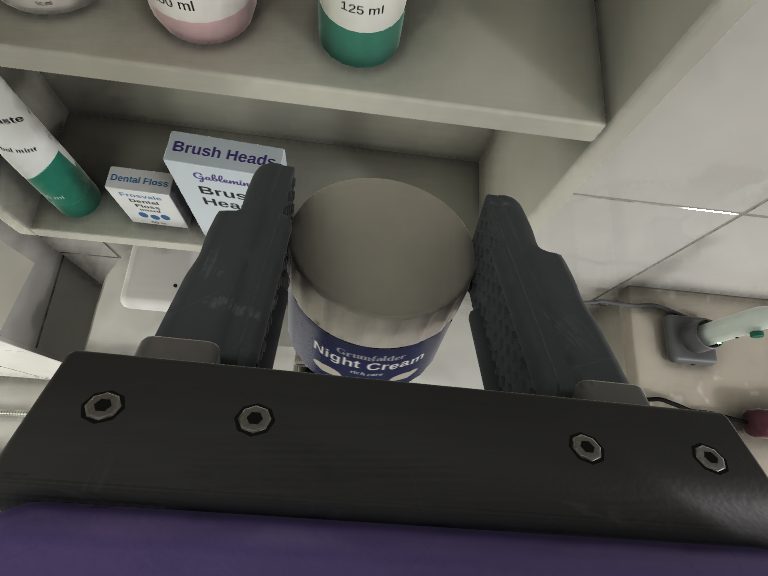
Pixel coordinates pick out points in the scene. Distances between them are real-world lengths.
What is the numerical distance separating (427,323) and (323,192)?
0.176 feet

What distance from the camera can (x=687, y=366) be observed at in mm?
706

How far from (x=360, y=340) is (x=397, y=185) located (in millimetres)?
55

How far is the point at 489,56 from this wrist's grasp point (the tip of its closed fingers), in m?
0.130

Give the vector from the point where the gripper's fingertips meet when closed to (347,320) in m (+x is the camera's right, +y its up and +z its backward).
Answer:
(-0.010, -0.030, 0.017)

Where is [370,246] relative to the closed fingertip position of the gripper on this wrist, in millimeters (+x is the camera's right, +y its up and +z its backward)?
(-4, -9, 8)

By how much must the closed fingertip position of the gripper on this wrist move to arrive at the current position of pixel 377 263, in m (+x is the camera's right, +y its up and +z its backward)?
(-0.002, -0.014, 0.011)

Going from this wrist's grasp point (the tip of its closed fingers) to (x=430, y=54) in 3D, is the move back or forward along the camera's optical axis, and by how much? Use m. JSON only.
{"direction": "forward", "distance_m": 0.077}

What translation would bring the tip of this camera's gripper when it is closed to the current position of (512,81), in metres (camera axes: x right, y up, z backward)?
(0.059, 0.075, -0.078)

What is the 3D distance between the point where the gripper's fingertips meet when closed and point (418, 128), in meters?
0.287

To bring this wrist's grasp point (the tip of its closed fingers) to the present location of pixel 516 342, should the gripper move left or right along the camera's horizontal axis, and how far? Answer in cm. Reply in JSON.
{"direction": "right", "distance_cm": 2.9}

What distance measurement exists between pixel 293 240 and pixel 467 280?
0.051 meters

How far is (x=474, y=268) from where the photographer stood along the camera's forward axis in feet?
0.485

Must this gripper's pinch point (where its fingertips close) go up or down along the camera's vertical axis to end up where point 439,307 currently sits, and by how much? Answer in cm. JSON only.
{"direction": "down", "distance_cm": 2.6}

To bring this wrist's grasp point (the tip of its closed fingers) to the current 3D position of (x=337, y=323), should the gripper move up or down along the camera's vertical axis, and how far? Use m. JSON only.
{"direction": "down", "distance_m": 0.031}

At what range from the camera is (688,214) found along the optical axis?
0.531 metres

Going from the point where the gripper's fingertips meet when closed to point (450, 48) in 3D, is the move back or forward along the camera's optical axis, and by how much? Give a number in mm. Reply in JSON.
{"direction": "forward", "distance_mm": 80}

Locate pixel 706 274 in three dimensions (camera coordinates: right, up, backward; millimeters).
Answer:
(446, 19, -683)

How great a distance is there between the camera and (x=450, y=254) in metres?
0.148

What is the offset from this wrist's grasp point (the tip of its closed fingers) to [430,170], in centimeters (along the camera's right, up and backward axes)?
(4.1, 8.5, -29.2)
